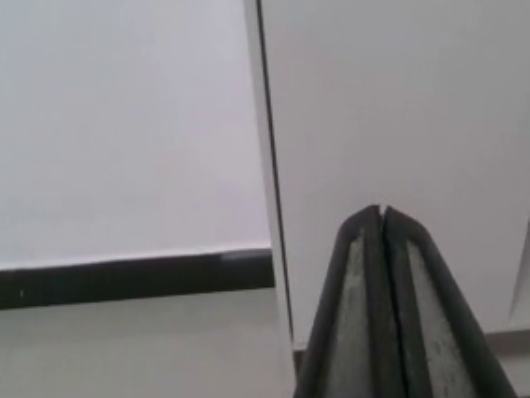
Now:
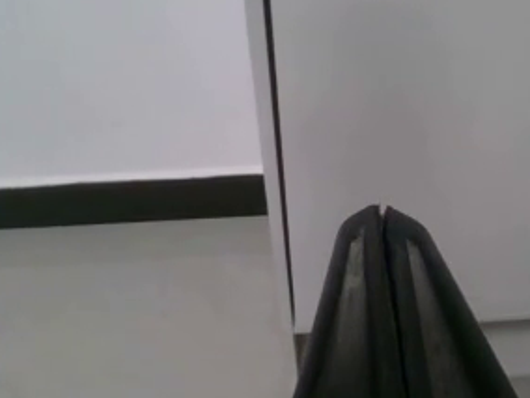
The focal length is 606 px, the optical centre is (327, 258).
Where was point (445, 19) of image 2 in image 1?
[381, 83]
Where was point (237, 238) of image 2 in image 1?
[245, 309]
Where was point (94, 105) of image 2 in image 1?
[132, 194]
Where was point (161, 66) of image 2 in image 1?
[186, 160]
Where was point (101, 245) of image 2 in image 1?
[130, 314]
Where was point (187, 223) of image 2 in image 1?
[202, 294]
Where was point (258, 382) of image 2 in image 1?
out of view
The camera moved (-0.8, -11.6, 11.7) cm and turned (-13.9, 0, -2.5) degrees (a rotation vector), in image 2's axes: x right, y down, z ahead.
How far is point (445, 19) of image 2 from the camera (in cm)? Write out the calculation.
In image 1: (381, 83)
Lens distortion: small
Corrected for the turn = (381, 83) rotated by (13.9, 0, 2.5) degrees = (399, -89)
Shift in y = -89 − 19 = -108 px
Pixels from centre = -89 − 258 = -347 px
Depth = (focal length × move down − pixels from centre × move ahead) / shift = (606 × (-11.6) − (-347) × 11.7) / (-108) = (-7029.6 − (-4059.9)) / (-108) = -2969.7 / (-108) = 27.5 cm
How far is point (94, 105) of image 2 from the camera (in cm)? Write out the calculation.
In image 1: (132, 194)
Lens distortion: small
Corrected for the turn = (132, 194) rotated by (13.9, 0, 2.5) degrees = (127, 29)
Shift in y = 29 − 105 = -76 px
Pixels from centre = 29 − 258 = -229 px
Depth = (focal length × move down − pixels from centre × move ahead) / shift = (606 × (-11.6) − (-229) × 11.7) / (-76) = (-7029.6 − (-2679.3)) / (-76) = -4350.3 / (-76) = 57.2 cm
